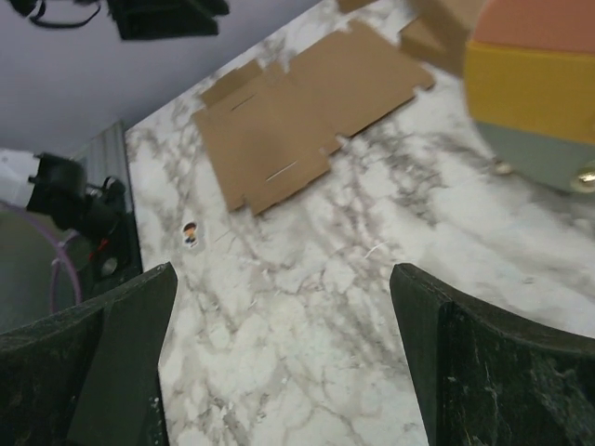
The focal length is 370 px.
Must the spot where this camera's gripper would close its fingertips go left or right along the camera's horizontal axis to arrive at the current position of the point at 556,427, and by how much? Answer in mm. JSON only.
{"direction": "right", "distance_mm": 50}

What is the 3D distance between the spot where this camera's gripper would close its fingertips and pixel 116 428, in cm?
7.6

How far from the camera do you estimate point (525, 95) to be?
287 millimetres

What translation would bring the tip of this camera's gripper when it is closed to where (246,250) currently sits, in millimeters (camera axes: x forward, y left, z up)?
(345, 64, -16)

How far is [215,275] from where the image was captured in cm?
49.5

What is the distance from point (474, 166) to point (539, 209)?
0.084 m

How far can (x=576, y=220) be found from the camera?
356 millimetres

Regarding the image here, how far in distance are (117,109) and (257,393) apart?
2.198 feet

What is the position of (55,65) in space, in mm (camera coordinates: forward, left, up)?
(675, 456, 298)

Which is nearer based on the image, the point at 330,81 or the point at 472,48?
the point at 472,48

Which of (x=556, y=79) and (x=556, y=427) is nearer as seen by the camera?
(x=556, y=427)

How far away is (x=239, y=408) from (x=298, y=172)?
12.23 inches

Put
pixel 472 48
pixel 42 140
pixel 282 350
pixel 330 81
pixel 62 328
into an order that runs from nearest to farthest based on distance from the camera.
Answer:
pixel 62 328 < pixel 472 48 < pixel 282 350 < pixel 330 81 < pixel 42 140

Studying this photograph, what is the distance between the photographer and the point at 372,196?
460 mm

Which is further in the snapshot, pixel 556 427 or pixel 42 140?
pixel 42 140

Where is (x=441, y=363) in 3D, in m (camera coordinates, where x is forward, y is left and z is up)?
(0.100, -0.039, -0.038)

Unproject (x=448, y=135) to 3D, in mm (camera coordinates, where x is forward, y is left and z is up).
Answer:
(460, -189, 113)

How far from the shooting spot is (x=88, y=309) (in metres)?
0.095

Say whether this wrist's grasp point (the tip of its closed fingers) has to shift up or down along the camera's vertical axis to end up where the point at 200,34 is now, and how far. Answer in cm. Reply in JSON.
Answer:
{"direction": "up", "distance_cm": 19.4}

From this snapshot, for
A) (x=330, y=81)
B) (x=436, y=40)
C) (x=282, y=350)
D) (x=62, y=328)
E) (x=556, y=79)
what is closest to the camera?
(x=62, y=328)

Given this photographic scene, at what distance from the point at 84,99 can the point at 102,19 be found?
0.559 feet

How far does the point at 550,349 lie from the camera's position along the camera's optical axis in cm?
6.0

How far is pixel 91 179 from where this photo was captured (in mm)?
726

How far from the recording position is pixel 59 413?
2.97 inches

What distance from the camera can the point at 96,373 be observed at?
8.9cm

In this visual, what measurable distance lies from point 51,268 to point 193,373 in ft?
1.253

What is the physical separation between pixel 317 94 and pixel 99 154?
48.6 cm
